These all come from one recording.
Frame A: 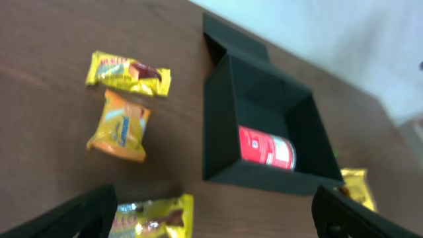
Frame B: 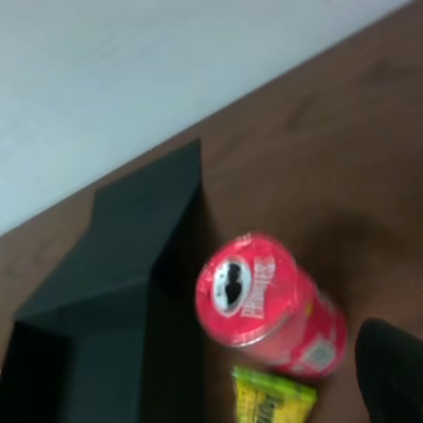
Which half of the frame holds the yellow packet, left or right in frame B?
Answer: right
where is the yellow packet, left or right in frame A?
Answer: left
